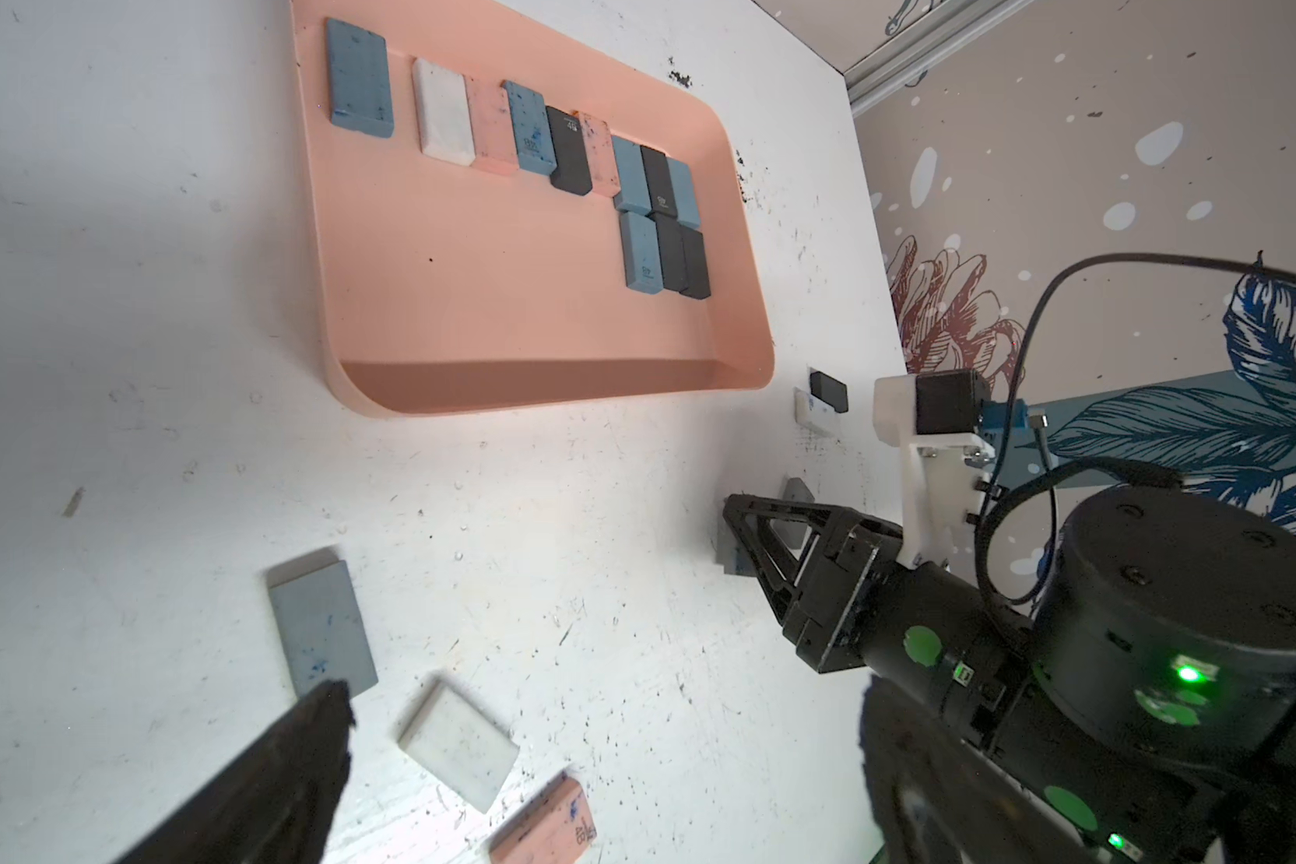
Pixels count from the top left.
The camera depth at the pink eraser @ x=488, y=96 is 28 cm.
Judging from the image, the grey-blue eraser @ x=358, y=48 is about 5 cm long.
Of the black eraser @ x=570, y=174 and the grey-blue eraser @ x=358, y=48, the one farther from the camera is the black eraser.
From one end to the other, the off-white eraser @ x=461, y=749 is roughly 5 cm.
